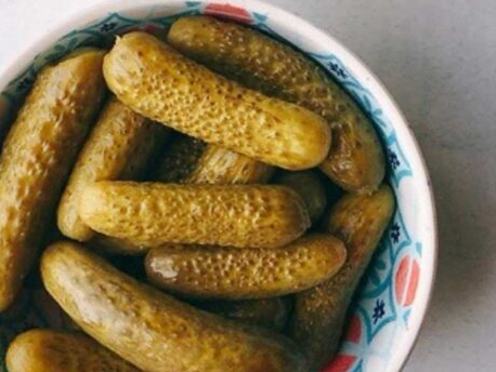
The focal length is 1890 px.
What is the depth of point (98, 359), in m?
0.440
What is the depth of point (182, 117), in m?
0.438
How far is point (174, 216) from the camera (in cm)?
43.3
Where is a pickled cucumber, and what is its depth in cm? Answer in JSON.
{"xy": [33, 175], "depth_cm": 43.9}
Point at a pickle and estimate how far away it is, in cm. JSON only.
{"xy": [171, 332], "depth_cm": 42.8}
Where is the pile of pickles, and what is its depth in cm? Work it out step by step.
Pixel: (183, 222)
Edge pixels: (7, 364), (339, 89)
Size in the image = sqrt((339 - 7)^2 + (364 - 89)^2) = 431 px
Actual size: about 10.1 cm
Depth = focal length * actual size / size in the image = 1890 * 10.1 / 431 = 44.3 cm
